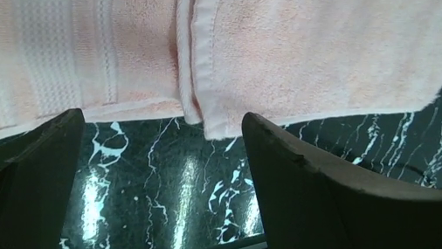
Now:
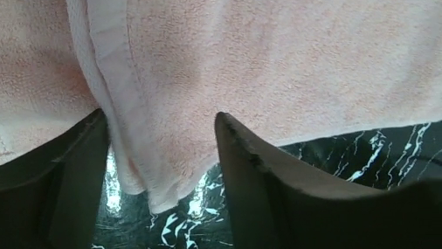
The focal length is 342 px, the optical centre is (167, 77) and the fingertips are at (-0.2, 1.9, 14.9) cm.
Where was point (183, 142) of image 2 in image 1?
[238, 103]
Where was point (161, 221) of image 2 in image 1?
[210, 187]
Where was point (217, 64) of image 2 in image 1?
[269, 45]
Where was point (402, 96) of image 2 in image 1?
[389, 87]
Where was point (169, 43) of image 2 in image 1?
[241, 24]
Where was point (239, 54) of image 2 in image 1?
[284, 40]
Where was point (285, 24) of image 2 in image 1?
[315, 20]
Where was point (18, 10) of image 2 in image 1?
out of view
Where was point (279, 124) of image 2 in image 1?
[304, 101]
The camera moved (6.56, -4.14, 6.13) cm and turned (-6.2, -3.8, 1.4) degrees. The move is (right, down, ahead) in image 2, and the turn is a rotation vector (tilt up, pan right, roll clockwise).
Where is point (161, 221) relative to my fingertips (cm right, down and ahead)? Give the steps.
Match in image 1: (210, 187)
Lens distortion: small
Corrected for the turn = (210, 187) rotated by (6.2, 3.8, -1.4) degrees = (234, 147)
Parallax in y = 147 − 221 = -74 px
Pixels from centre = 147 − 77 = 70 px
Depth = (focal length × move down − pixels from centre × move ahead) / parallax = (342 × (-4.14) − 70 × 6.13) / (-74) = (-1415.88 − 429.1) / (-74) = -1844.98 / (-74) = 24.9 cm
Right of the camera = (x − centre x) × depth / focal length = (161 − 167) × 24.9 / 342 = -0.4 cm
Down from the camera = (y − centre y) × depth / focal length = (221 − 77) × 24.9 / 342 = 10.5 cm
Offset = (right, down, depth) − fingertips = (-0.4, 10.5, 24.9) − (-0.2, 1.9, 14.9) = (-0.2, 8.6, 10.0) cm
Is that point where the fingertips would close? no
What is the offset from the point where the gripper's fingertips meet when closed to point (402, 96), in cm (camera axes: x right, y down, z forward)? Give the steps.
Match in image 1: (389, 87)
Lens distortion: small
Corrected for the turn = (389, 87) rotated by (6.2, 3.8, -1.4) degrees = (423, 44)
Parallax in y = 44 − 96 = -52 px
Pixels from centre = 44 − 77 = -33 px
Depth = (focal length × move down − pixels from centre × move ahead) / parallax = (342 × (-4.14) − (-33) × 6.13) / (-52) = (-1415.88 − (-202.29)) / (-52) = -1213.59 / (-52) = 23.3 cm
Right of the camera ≈ 16.3 cm
Down from the camera ≈ 1.3 cm
Offset = (right, down, depth) − fingertips = (16.3, 1.3, 23.3) − (-0.2, 1.9, 14.9) = (16.5, -0.6, 8.4) cm
Is that point where the fingertips would close? no
